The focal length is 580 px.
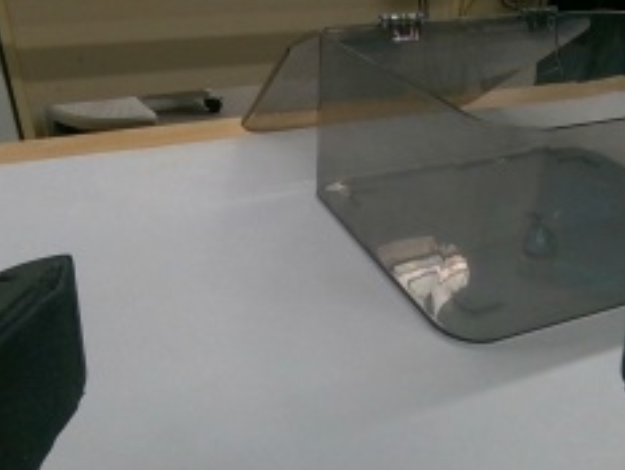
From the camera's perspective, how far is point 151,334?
247mm

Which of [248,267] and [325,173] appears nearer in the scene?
[248,267]

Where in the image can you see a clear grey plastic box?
(594,189)

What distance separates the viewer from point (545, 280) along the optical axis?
0.244m

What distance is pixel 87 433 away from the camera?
0.201m

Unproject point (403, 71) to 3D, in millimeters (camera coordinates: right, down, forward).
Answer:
(56, -101, 362)

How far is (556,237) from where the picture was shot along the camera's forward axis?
232 millimetres

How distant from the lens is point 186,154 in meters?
0.410

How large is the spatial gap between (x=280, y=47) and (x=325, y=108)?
125.0cm

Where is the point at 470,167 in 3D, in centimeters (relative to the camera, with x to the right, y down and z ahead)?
(5.7, -2.4, 21.4)

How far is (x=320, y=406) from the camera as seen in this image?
0.714ft

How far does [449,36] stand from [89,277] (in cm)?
25.4

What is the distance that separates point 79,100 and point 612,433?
55.43 inches

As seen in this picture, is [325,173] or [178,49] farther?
[178,49]

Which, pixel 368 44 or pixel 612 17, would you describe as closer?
pixel 368 44

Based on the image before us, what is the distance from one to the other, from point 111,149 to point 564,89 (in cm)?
34.8

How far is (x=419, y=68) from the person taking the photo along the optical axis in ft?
1.198

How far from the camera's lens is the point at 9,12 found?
122.2 cm
